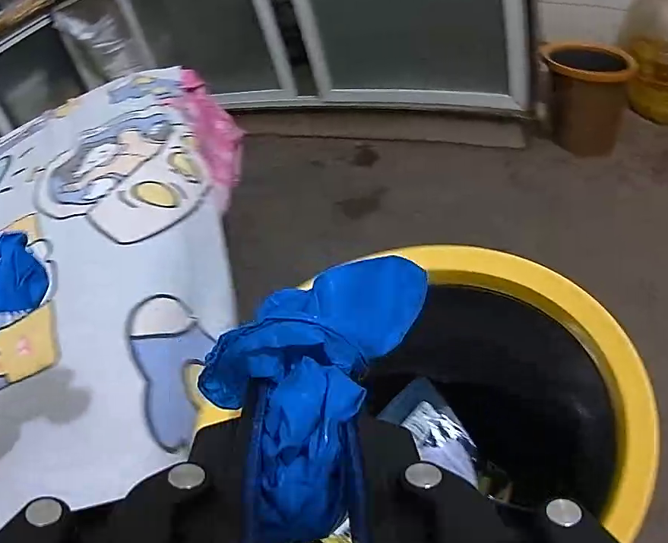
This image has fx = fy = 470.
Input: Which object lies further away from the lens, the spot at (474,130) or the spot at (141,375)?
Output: I think the spot at (474,130).
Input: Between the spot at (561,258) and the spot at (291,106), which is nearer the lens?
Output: The spot at (561,258) sits closer.
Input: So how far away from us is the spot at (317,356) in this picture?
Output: 0.111 m.
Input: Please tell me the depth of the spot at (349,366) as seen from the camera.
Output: It's roughly 0.111 m from the lens.
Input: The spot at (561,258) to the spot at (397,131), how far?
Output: I get 0.656 m.
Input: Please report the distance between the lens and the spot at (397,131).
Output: 1.352 m.
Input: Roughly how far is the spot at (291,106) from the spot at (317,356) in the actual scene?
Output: Estimated: 1.426 m.
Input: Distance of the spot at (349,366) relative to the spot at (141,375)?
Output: I get 0.194 m.
